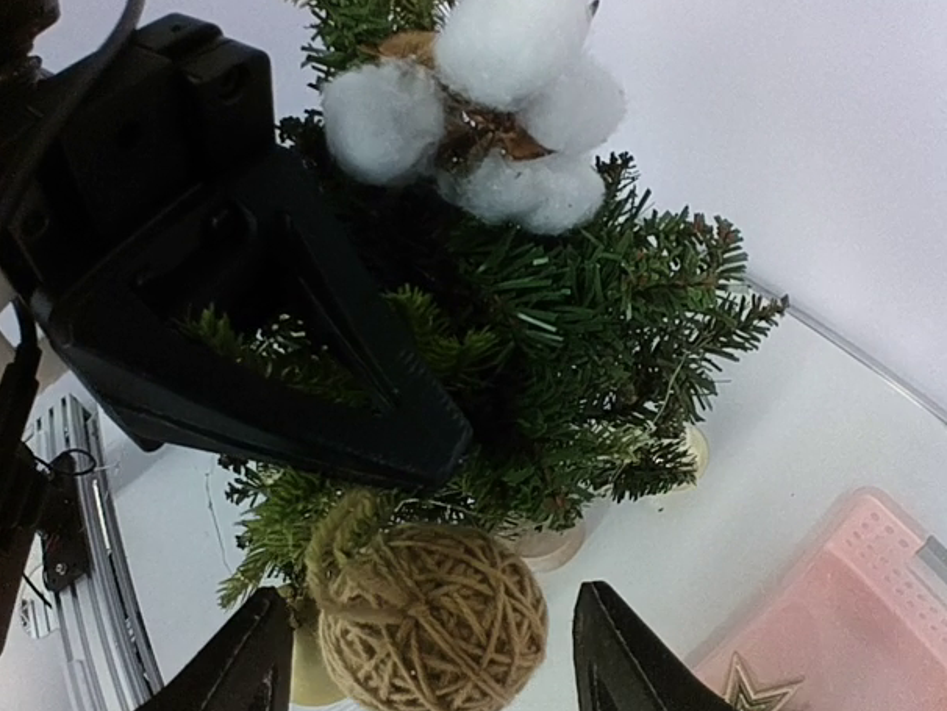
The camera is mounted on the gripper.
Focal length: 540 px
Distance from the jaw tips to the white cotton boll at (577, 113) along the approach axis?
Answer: 0.064 m.
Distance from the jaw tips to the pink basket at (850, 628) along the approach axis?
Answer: 0.087 m.
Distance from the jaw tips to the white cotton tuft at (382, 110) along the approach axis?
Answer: 0.066 m.
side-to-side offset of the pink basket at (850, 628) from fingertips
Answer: 0.307 m to the right.
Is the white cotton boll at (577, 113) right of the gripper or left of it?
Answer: Right.
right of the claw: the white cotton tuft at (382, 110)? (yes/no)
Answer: No.
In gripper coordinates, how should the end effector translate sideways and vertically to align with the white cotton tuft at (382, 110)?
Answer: 0.011 m to the left and 0.085 m up.
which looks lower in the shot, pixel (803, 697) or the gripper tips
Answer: Pixel (803, 697).
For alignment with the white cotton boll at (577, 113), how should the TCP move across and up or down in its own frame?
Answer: 0.034 m to the right and 0.085 m up.
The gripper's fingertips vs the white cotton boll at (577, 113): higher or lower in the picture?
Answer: Lower.
